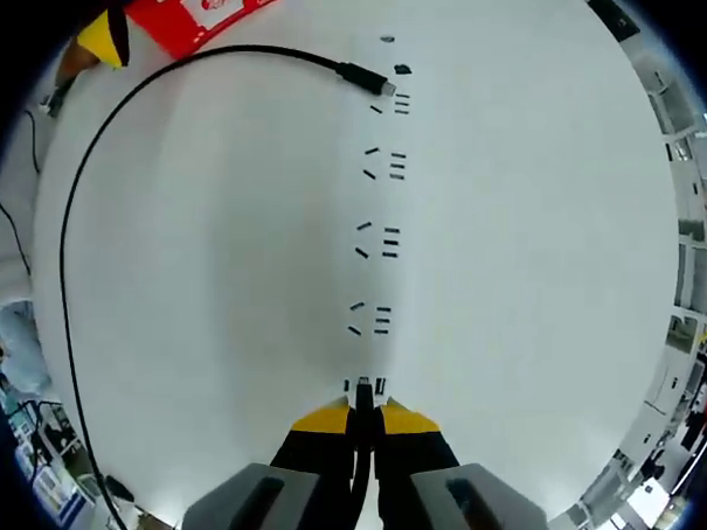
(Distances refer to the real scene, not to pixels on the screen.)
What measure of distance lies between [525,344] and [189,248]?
0.734 ft

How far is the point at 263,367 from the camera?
130 millimetres

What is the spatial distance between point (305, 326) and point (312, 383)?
36 mm

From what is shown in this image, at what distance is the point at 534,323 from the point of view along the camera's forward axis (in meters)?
0.13

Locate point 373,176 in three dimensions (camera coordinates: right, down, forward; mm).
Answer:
(10, -46, 122)

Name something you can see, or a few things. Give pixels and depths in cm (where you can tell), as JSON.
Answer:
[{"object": "red packet", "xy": [202, 7]}, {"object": "data cable", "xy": [362, 77]}, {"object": "white power strip", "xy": [378, 235], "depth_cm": 12.5}, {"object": "USB connector", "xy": [364, 390], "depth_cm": 11.7}, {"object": "table", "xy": [219, 281], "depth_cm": 12.6}]

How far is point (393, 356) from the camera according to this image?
0.13 m

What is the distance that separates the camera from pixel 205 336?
128 millimetres

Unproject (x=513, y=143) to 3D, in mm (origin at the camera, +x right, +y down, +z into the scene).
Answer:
(101, -82, 121)

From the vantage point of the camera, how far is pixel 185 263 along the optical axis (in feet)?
0.41

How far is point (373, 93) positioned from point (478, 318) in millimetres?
145

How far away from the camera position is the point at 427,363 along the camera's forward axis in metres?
0.13

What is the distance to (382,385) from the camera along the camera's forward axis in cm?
13.2

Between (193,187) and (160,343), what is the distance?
108mm

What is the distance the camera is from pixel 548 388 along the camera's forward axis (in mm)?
137
